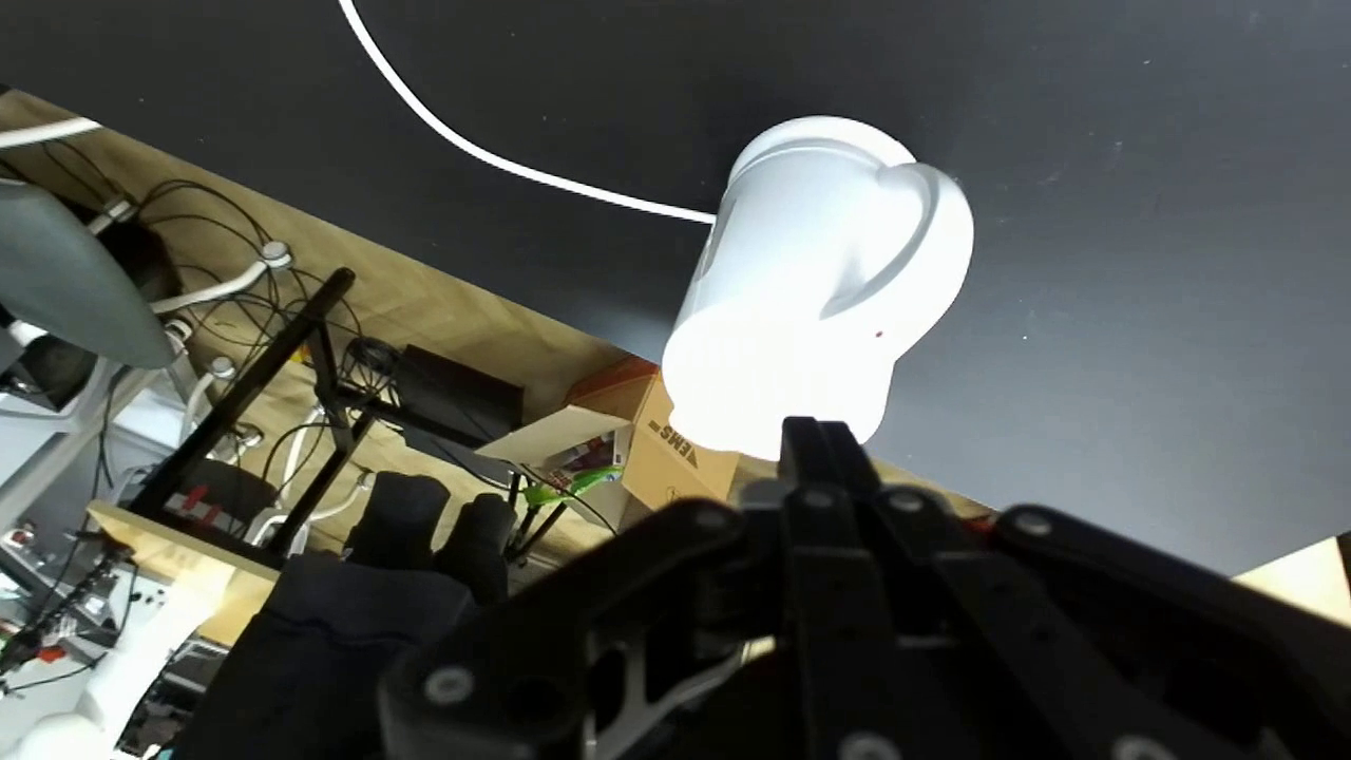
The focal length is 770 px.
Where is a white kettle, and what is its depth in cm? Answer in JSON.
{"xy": [837, 249], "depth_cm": 40.2}
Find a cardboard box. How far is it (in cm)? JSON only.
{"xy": [616, 404], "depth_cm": 178.3}
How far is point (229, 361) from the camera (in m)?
2.69
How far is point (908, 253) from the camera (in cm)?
37.3
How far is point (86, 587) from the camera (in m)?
1.67
